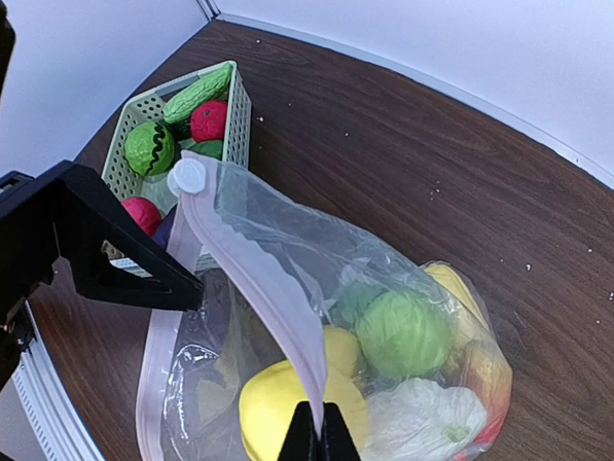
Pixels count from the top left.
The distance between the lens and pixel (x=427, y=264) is 13.7 in.
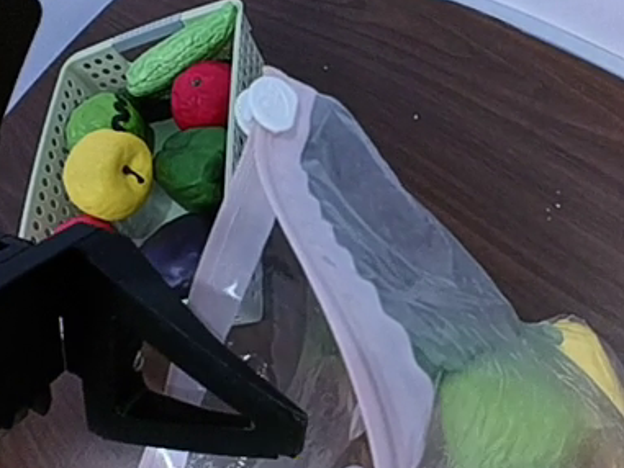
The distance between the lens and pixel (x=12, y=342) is 5.1 in.
